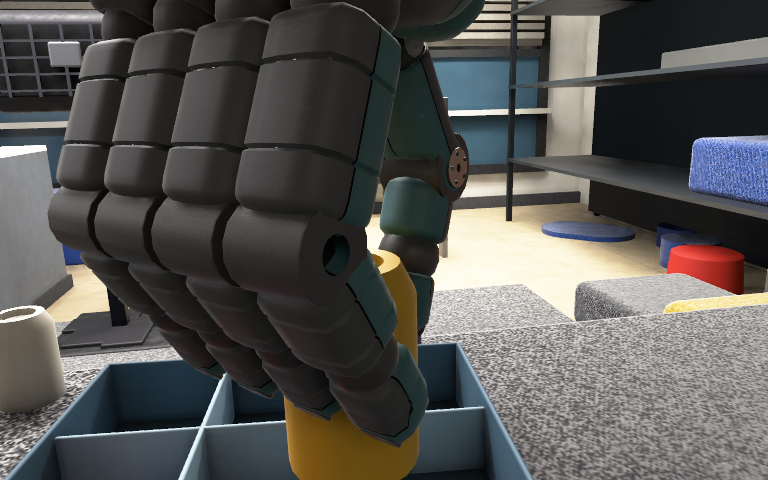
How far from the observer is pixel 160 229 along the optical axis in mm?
144

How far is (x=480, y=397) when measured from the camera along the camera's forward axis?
0.405 meters

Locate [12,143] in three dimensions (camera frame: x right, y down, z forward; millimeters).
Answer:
(-3258, -846, 4864)

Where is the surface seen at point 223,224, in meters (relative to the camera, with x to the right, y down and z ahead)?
(-0.039, -0.004, 0.135)

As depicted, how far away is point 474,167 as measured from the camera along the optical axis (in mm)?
5624

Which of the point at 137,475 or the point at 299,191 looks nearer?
the point at 299,191

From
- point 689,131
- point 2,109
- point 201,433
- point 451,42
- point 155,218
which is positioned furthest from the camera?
point 451,42

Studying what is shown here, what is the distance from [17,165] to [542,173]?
4659 mm

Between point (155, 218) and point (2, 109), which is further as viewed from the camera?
point (2, 109)

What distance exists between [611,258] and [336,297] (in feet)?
13.107

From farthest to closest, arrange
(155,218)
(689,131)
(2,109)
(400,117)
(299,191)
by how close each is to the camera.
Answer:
1. (689,131)
2. (2,109)
3. (400,117)
4. (155,218)
5. (299,191)

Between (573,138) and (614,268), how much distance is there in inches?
103.53

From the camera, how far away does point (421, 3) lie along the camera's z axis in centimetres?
15.5

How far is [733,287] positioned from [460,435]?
2.961 m

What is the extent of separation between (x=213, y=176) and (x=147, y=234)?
31mm

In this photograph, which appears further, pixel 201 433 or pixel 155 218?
pixel 201 433

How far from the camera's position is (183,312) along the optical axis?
0.171 meters

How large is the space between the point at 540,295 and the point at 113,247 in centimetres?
310.8

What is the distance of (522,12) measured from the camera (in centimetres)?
457.5

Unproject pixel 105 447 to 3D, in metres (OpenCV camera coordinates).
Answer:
(-0.187, 0.139, 0.371)

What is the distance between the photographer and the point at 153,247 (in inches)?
5.78

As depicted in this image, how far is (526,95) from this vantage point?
558.3 centimetres

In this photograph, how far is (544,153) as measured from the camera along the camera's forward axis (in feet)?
18.776
